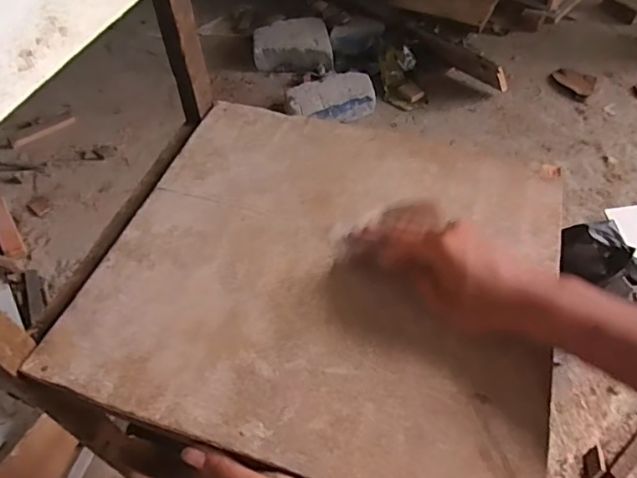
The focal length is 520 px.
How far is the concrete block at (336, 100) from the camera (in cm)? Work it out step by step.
Endpoints: (285, 97), (376, 97)
Physical size ≈ 21.3 cm
Size in pixels = 376 - 285 = 91 px
Distance = focal length × physical size / size in pixels = 520 × 21.3 / 91 = 121.7 cm
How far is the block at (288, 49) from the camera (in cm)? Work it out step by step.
Endpoints: (252, 46), (331, 46)
Physical size ≈ 20.9 cm
Size in pixels = 331 - 252 = 79 px
Distance = focal length × physical size / size in pixels = 520 × 20.9 / 79 = 137.6 cm
